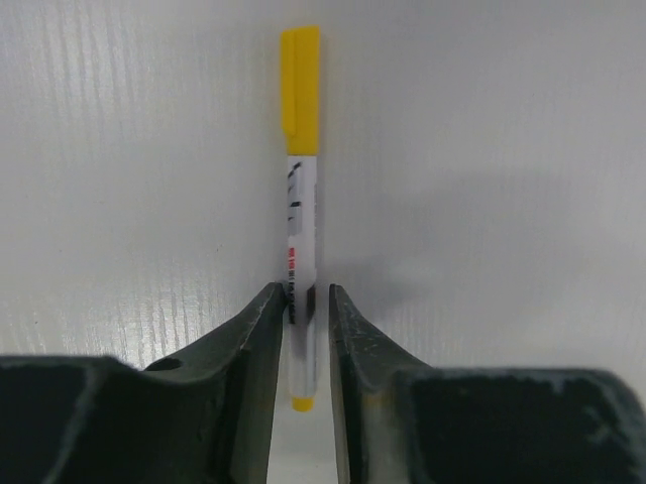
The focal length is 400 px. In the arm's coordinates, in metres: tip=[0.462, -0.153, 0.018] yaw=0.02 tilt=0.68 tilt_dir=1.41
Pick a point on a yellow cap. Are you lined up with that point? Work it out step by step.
Yellow cap: at (299, 42)
Where the gripper would land if lowered straight down: (324, 292)
Gap right in the picture ≈ -0.008 m
Gap up in the picture ≈ 0.087 m
Picture right, in the arm's axes = (cos(yaw), sin(yaw)) = (cos(0.02), sin(0.02)) = (1.000, 0.020)
Picture up, in the arm's axes = (-sin(yaw), cos(yaw)) = (-0.020, 1.000)
Move = gap right × picture right + gap up × picture up = -0.008 × (1.000, 0.020) + 0.087 × (-0.020, 1.000) = (-0.010, 0.087) m
Target = tip + move = (0.462, -0.153) + (-0.010, 0.087) = (0.452, -0.066) m
Length of the move = √((-0.010)² + 0.087²) = 0.088 m
Lined up (within 0.02 m)? 0.088 ≥ 0.02, so no
